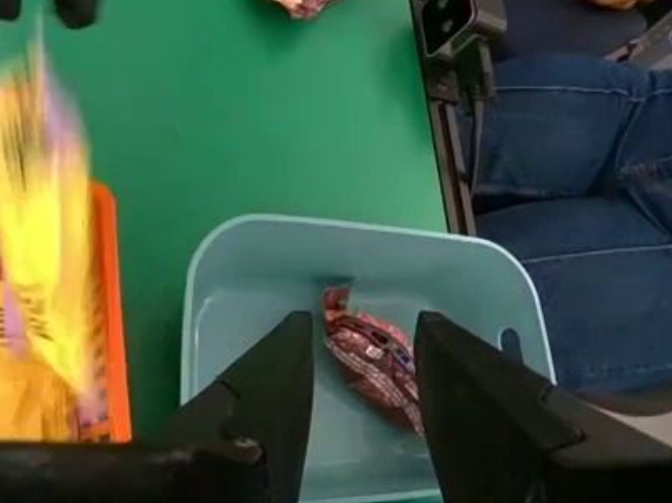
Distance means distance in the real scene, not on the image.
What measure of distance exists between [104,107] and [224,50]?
0.076 meters

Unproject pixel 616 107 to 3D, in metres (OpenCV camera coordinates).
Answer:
(0.310, -0.161, 0.618)

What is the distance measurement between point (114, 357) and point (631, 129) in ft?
2.032

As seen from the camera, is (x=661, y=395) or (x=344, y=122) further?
(x=661, y=395)

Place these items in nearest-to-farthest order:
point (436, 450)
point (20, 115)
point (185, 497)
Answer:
point (185, 497), point (436, 450), point (20, 115)

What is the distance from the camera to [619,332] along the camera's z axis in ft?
1.745

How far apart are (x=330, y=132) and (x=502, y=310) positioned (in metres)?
0.133

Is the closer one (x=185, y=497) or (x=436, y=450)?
(x=185, y=497)

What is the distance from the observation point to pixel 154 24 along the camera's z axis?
0.277m

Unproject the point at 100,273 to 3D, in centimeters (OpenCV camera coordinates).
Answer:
(-7.8, 0.7, 17.3)

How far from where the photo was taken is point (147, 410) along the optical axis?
21.6 centimetres

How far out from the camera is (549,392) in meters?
0.070

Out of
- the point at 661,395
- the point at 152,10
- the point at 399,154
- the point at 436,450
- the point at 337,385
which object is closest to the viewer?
the point at 436,450

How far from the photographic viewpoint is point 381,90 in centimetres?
33.2

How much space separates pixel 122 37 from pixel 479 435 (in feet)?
0.879

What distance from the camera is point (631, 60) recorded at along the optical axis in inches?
40.13

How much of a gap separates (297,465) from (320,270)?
0.164 meters

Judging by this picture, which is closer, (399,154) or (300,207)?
(300,207)

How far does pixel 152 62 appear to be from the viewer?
0.882 ft

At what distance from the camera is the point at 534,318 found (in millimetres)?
243

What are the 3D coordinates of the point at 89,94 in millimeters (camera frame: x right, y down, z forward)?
(-118, -75, 248)

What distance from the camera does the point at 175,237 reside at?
0.244 meters

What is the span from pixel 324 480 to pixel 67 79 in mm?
217
